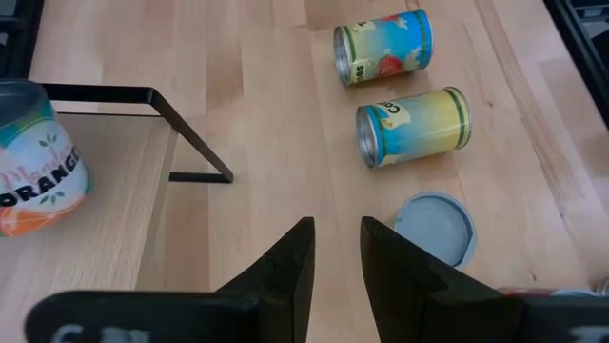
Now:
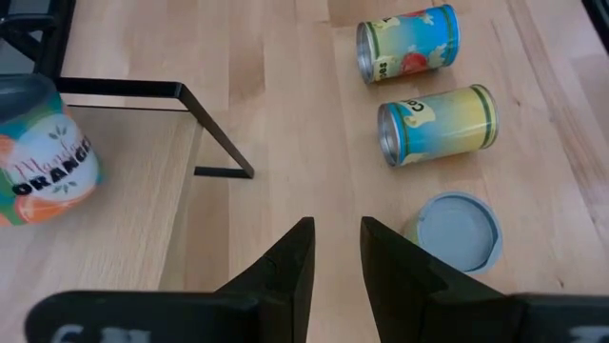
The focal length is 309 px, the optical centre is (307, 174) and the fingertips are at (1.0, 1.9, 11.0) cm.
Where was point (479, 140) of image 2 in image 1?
[453, 141]
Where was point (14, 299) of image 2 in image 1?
out of view
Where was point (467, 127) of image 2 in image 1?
[442, 128]
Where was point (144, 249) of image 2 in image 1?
[117, 258]
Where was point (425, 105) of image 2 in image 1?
[401, 107]
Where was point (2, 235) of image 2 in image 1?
out of view
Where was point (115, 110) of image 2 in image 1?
[91, 116]
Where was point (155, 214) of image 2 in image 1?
[128, 223]
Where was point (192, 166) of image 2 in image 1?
[167, 172]
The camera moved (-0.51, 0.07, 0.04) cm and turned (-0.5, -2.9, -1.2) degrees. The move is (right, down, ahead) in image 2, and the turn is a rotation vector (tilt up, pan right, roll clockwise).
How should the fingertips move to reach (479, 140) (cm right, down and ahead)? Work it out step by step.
In image 1: (453, 141)
Lens distortion: small
With the camera's turn undone = (453, 141) rotated by (0.5, 2.9, 1.2) degrees = (473, 141)
Disparity in x = 473 − 479 = -6 px, too small to triangulate
Depth by eye ≈ 30.2 cm
Right of the camera ≈ 17.0 cm
Down from the camera ≈ -3.4 cm
Offset = (right, down, depth) − fingertips = (17.0, -3.4, 30.2) − (1.0, 1.9, 11.0) = (16.0, -5.3, 19.2) cm
Between the fingers? no
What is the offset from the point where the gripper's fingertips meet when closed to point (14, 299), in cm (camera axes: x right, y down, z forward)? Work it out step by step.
In image 1: out of view, so can't triangulate
Depth by eye ≈ 18.4 cm
Right of the camera ≈ -17.6 cm
Down from the camera ≈ 7.5 cm
Offset = (right, down, depth) − fingertips = (-17.6, 7.5, 18.4) − (1.0, 1.9, 11.0) = (-18.6, 5.6, 7.4) cm
Between the fingers? no
